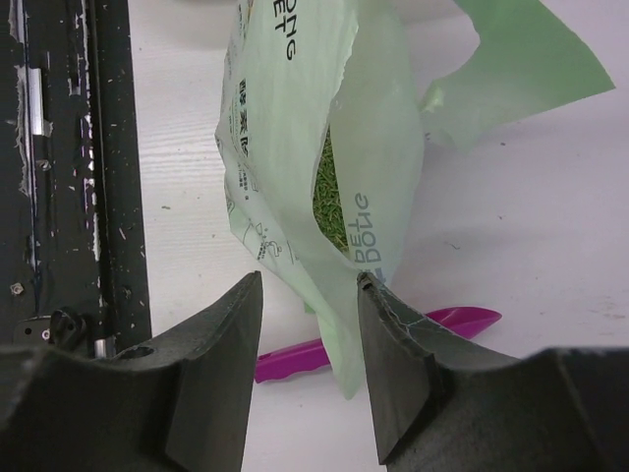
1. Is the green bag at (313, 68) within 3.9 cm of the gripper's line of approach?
no
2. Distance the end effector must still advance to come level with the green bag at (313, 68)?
roughly 53 mm
